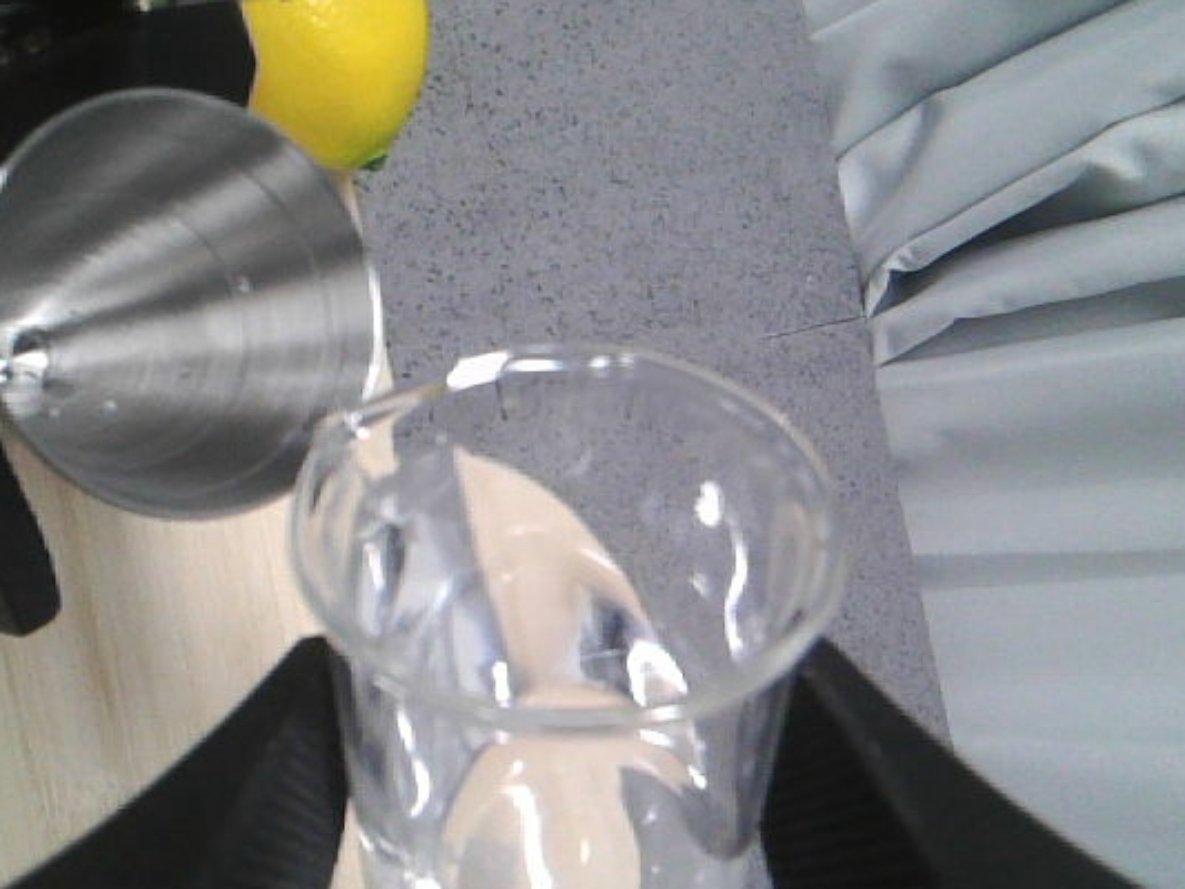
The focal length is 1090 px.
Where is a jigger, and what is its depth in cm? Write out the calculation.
Position in the image: (174, 296)
Edge pixels: (5, 165), (314, 423)
Span in the image = sqrt((314 - 5)**2 + (423 - 165)**2) = 403 px
Actual span ~ 4.4 cm
Depth = focal length * actual span / span in the image = 1090 * 4.4 / 403 = 11.9 cm
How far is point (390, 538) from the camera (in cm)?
12.3
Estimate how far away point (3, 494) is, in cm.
12.9
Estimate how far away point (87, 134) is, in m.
0.110
